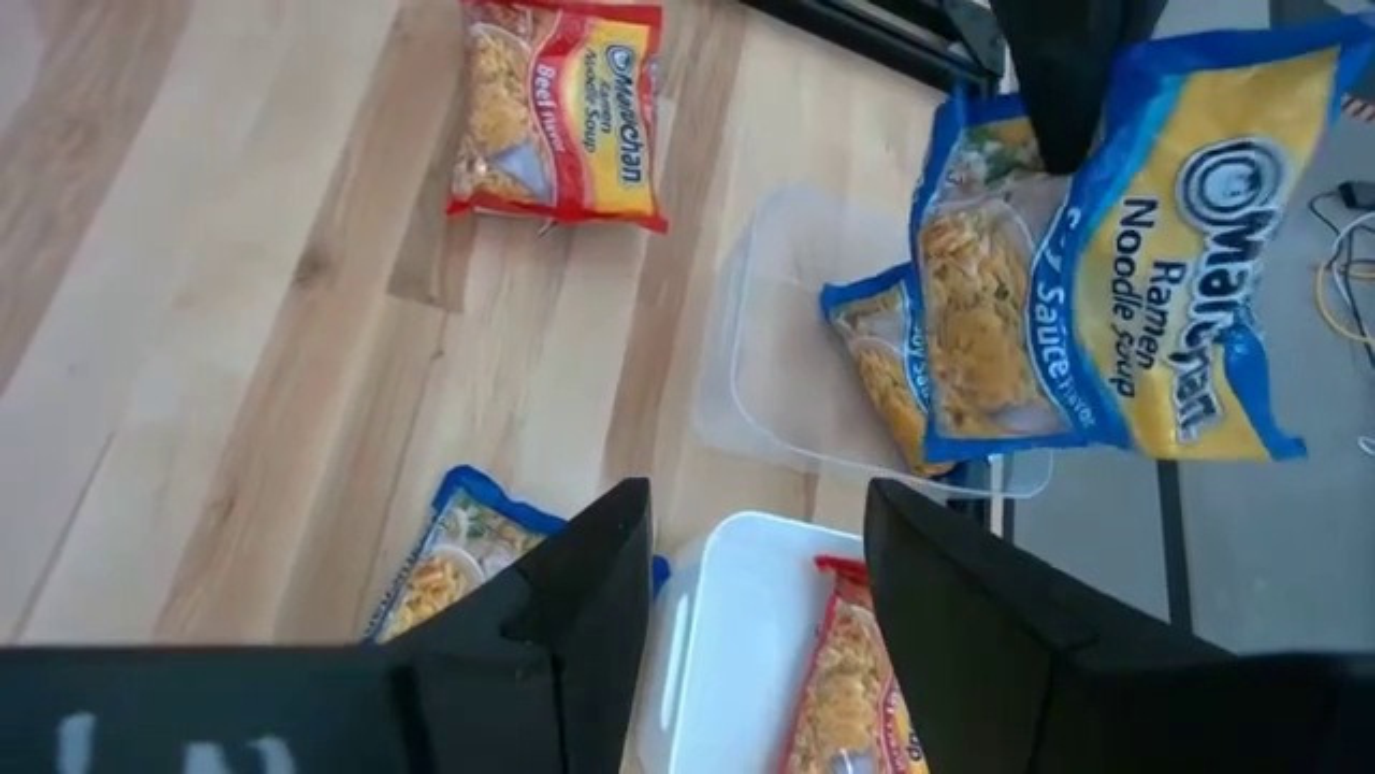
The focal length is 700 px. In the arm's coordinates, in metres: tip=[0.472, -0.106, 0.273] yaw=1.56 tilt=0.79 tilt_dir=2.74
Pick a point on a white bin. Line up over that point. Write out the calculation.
White bin: pixel (731, 643)
Where the gripper would land: (518, 607)
Error right in the image ~ 0.114 m
Error up in the image ~ -0.017 m
Image right, in the arm's axes = (cos(yaw), sin(yaw)) = (cos(1.56), sin(1.56)) = (0.011, 1.000)
Image up, in the arm's axes = (-sin(yaw), cos(yaw)) = (-1.000, 0.011)
Move = error right * image right + error up * image up = 0.114 * (0.011, 1.000) + (-0.017) * (-1.000, 0.011) = (0.018, 0.114) m
New position = tip + move = (0.472, -0.106) + (0.018, 0.114) = (0.490, 0.008) m
Distance to move = sqrt(0.018**2 + 0.114**2) = 0.115 m
Lined up already (within 0.02 m)? 0.115 >= 0.02, so no
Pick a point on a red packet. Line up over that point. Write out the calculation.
Red packet: pixel (847, 678)
Where the gripper would land: (518, 607)
Error right in the image ~ 0.163 m
Error up in the image ~ -0.033 m
Image right, in the arm's axes = (cos(yaw), sin(yaw)) = (cos(1.56), sin(1.56)) = (0.011, 1.000)
Image up, in the arm's axes = (-sin(yaw), cos(yaw)) = (-1.000, 0.011)
Move = error right * image right + error up * image up = 0.163 * (0.011, 1.000) + (-0.033) * (-1.000, 0.011) = (0.035, 0.163) m
New position = tip + move = (0.472, -0.106) + (0.035, 0.163) = (0.507, 0.057) m
Distance to move = sqrt(0.035**2 + 0.163**2) = 0.167 m
Lined up already (within 0.02 m)? 0.167 >= 0.02, so no
